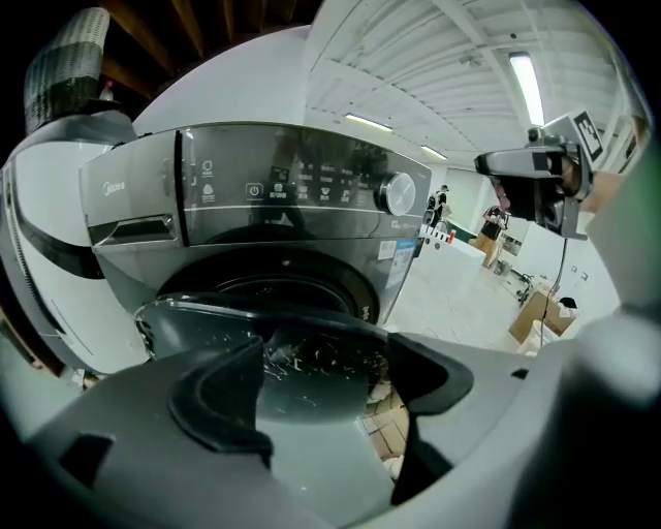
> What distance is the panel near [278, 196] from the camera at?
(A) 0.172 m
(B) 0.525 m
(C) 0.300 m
(A) 0.172 m
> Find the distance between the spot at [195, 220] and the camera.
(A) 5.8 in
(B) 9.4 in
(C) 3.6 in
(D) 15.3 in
(A) 5.8 in
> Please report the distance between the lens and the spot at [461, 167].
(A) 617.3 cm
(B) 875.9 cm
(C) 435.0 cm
(C) 435.0 cm
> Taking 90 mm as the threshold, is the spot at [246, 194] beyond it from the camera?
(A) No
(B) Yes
(B) Yes
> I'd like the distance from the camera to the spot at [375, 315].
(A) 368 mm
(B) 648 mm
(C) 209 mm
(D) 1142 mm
(A) 368 mm
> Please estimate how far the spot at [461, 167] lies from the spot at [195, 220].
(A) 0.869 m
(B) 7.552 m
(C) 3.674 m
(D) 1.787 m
(B) 7.552 m
